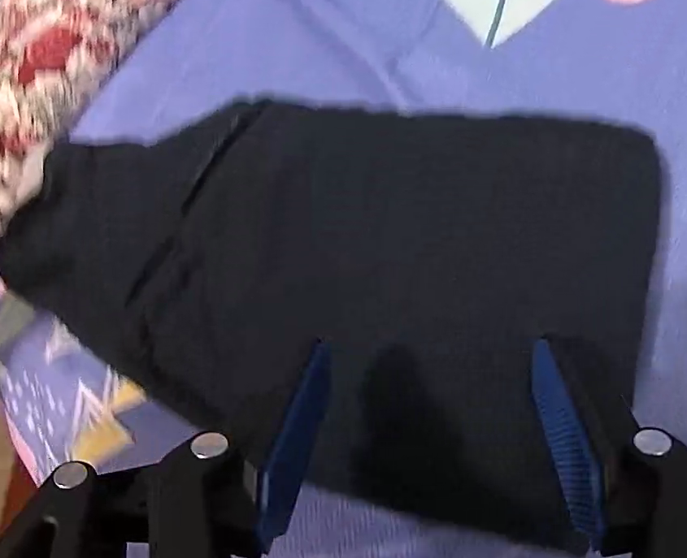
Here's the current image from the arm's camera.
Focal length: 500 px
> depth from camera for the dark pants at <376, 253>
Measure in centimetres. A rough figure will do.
18
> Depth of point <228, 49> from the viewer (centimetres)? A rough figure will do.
38
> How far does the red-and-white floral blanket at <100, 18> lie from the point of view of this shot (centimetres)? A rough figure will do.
44
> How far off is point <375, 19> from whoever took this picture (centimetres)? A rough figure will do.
29
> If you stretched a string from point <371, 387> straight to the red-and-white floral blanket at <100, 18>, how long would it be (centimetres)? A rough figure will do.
50
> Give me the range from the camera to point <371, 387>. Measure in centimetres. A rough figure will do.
16
